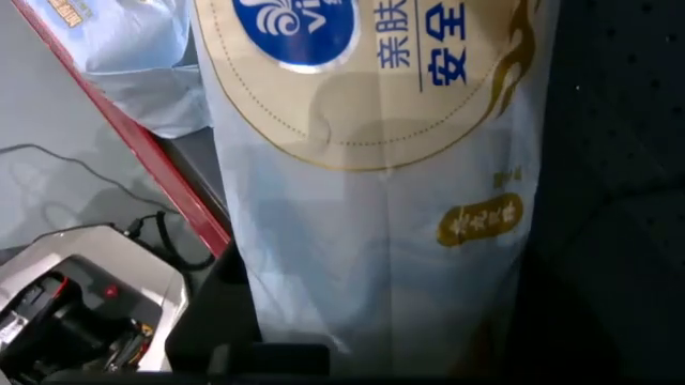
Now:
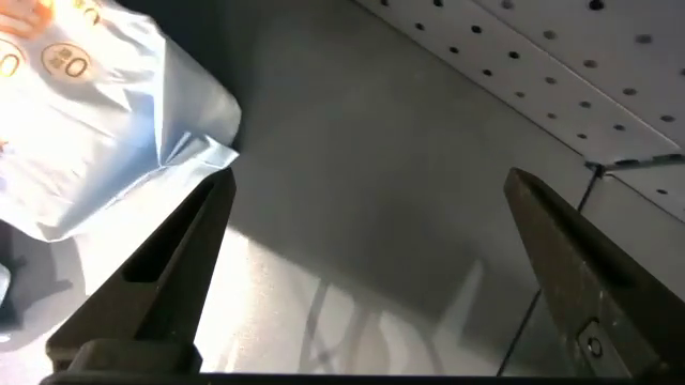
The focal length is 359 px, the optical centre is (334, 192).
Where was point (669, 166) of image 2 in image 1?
[659, 195]
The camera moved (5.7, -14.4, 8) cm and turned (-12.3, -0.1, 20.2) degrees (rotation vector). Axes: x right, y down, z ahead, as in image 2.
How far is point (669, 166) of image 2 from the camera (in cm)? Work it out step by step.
Same point in image 1: (659, 195)
Lens distortion: small
Corrected for the turn = (659, 195) rotated by (12.3, 0.1, -20.2) degrees = (645, -3)
Parallax in y = -3 - 166 = -169 px
Pixels from centre = -3 - 192 = -195 px
Depth = (focal length * move down - pixels from centre * move ahead) / parallax = (359 * (-14.4) - (-195) * 8) / (-169) = (-5169.6 - (-1560)) / (-169) = -3609.6 / (-169) = 21.4 cm
